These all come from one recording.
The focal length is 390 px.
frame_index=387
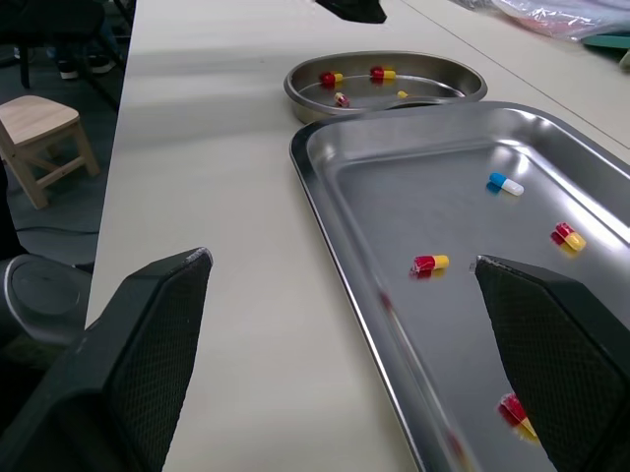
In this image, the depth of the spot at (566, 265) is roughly twenty-two centimetres.
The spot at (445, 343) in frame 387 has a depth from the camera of eighteen centimetres.
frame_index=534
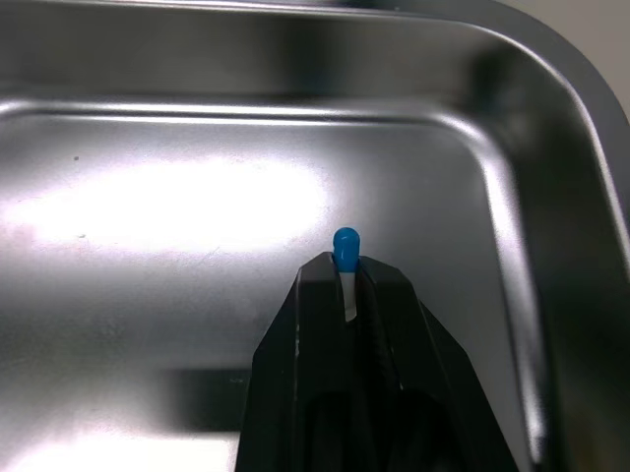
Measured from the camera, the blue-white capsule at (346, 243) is ten centimetres away.
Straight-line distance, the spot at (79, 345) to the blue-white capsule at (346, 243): seven centimetres.
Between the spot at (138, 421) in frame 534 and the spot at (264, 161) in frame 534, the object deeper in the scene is the spot at (264, 161) in frame 534.
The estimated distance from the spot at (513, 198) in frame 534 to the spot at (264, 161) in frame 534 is eight centimetres.
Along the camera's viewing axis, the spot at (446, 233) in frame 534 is eleven centimetres out.
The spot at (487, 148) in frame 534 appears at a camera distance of twelve centimetres.
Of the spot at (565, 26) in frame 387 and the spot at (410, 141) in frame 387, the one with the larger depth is the spot at (565, 26) in frame 387.
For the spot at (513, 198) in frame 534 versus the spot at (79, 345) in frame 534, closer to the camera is the spot at (79, 345) in frame 534.
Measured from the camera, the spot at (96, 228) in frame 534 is ten centimetres away.
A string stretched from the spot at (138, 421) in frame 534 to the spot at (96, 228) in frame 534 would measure five centimetres.
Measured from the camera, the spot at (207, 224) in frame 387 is twenty-three centimetres away.
